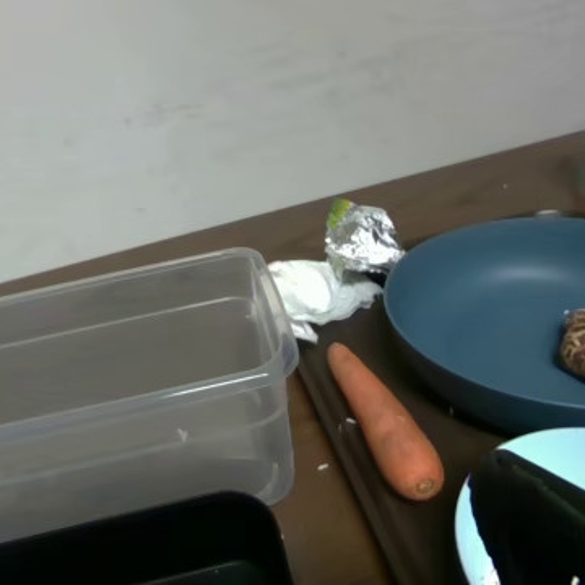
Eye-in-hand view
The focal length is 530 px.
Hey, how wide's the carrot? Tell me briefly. Just about 2.6 cm.
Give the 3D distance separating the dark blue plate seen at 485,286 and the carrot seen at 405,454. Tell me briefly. Just about 18.8 cm.
